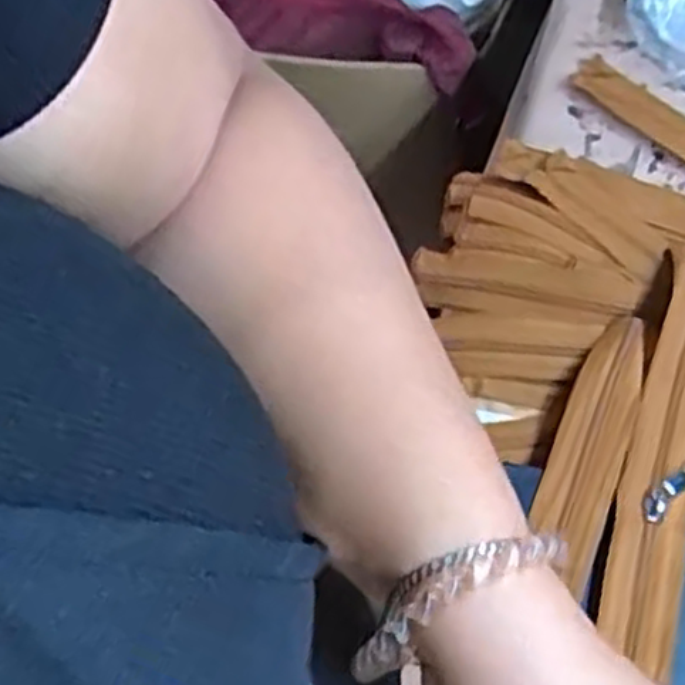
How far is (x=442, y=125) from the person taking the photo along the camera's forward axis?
0.706m

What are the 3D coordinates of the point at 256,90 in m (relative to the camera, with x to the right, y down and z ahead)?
(-0.028, -0.089, 0.363)

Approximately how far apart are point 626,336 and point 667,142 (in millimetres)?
141

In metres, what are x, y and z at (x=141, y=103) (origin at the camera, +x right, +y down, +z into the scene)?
(-0.051, -0.063, 0.275)

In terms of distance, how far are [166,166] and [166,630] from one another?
14.8 cm

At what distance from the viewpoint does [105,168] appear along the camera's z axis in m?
0.273

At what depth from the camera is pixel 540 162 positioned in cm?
51.6

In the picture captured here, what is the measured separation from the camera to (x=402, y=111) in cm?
73.0

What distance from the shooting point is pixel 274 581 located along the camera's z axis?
0.225 metres

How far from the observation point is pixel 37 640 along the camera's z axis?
0.178 meters

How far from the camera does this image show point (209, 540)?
0.685 ft

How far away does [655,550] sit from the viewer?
37.8 centimetres

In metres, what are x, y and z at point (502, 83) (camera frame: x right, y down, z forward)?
(0.113, -0.179, 0.680)

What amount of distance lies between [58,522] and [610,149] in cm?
42.1

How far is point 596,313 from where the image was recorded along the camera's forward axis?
45.8 centimetres
